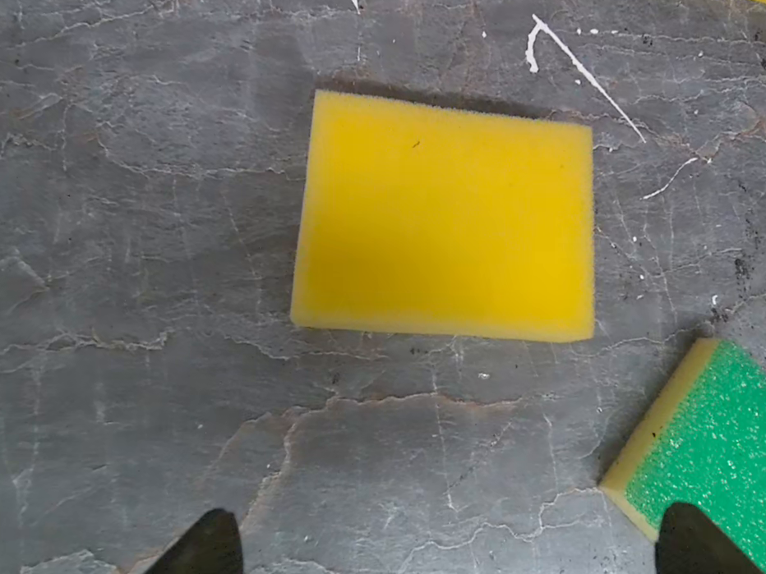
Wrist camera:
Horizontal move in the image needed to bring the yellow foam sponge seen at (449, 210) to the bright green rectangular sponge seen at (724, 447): right.
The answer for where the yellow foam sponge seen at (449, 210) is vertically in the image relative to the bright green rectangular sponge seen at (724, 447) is up.
